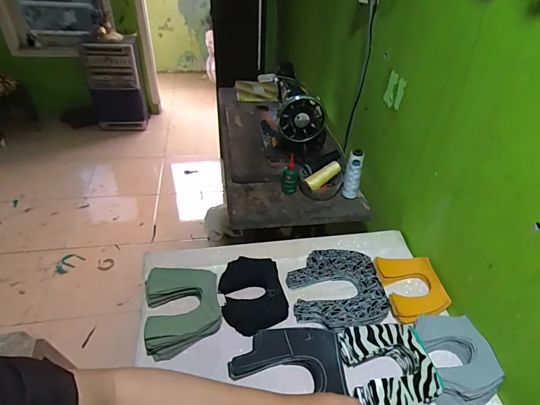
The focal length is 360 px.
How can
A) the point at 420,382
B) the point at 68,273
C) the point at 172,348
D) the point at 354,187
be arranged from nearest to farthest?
1. the point at 420,382
2. the point at 172,348
3. the point at 354,187
4. the point at 68,273

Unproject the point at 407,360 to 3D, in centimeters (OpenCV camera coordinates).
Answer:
(24.6, 28.2, 62.0)

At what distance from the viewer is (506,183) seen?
552mm

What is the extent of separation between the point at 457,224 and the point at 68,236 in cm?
177.6

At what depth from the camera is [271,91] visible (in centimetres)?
147.7

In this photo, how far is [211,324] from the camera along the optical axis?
641 millimetres

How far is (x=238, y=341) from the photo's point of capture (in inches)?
26.66

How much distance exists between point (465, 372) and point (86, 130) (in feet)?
8.34

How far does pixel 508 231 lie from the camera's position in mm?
548

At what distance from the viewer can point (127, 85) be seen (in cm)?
243.5

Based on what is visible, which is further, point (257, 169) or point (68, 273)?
point (68, 273)

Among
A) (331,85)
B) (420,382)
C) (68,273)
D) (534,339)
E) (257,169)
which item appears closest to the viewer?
(534,339)

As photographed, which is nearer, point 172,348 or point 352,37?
point 172,348

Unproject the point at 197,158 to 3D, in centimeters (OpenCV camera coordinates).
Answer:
(-46.6, -28.5, 240.9)

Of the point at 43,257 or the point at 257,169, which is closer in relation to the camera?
the point at 257,169

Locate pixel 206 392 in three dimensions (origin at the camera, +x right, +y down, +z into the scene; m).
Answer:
(-0.073, 0.223, 0.423)

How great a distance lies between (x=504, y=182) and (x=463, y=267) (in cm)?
19.2

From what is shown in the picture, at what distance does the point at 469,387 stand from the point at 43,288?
1.64 meters

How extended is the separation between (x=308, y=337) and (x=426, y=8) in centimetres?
72.4

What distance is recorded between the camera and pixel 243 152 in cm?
114.6

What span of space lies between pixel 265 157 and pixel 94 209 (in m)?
1.26

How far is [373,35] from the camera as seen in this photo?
0.93m

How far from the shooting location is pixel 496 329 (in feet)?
1.93
